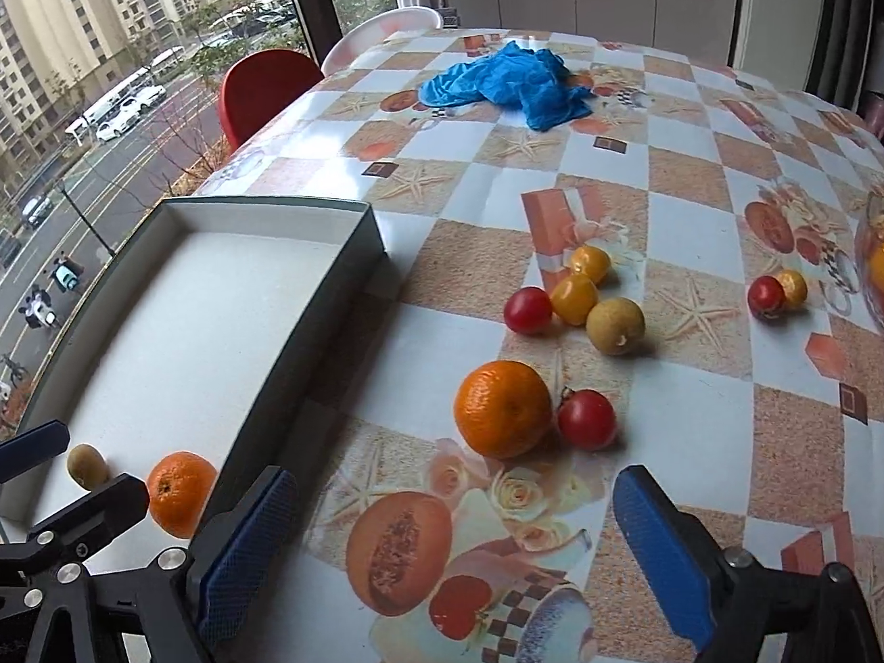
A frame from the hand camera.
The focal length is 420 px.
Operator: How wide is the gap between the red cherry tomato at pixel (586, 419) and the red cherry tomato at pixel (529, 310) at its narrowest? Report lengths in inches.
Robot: 1.5 inches
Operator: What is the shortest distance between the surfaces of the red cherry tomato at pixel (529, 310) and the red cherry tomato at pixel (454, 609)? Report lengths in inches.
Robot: 4.2 inches
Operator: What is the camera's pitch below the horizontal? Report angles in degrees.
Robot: 55°
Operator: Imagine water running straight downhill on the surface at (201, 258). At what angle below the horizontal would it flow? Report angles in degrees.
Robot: 1°
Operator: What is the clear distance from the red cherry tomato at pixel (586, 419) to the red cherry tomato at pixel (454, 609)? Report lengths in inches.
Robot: 2.5 inches
